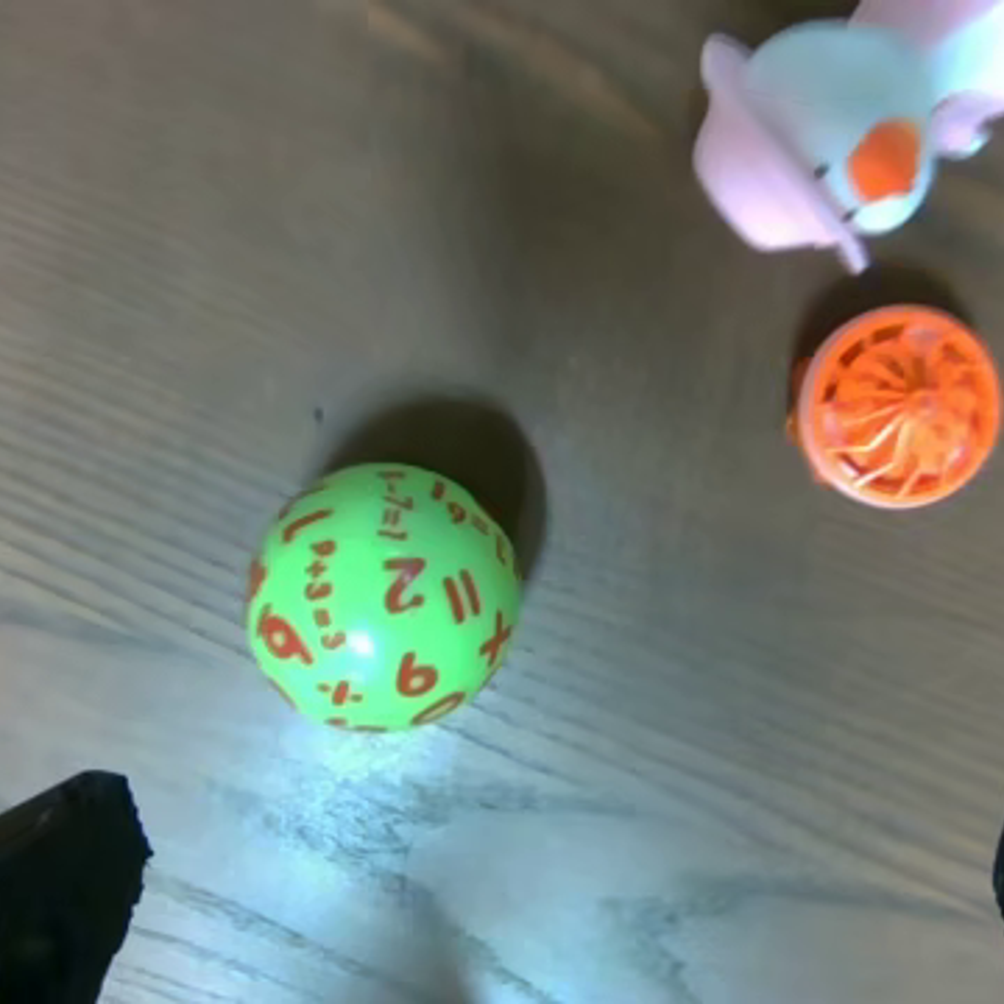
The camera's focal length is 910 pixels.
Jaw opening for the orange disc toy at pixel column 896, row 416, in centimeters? Somewhere near 5.2 centimeters.
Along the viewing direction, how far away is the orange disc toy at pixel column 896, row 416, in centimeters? About 22.9 centimeters from the camera.
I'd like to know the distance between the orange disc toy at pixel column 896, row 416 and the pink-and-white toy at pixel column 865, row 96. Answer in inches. It's about 3.0 inches.
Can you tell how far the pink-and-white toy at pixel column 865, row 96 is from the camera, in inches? 7.9 inches from the camera.
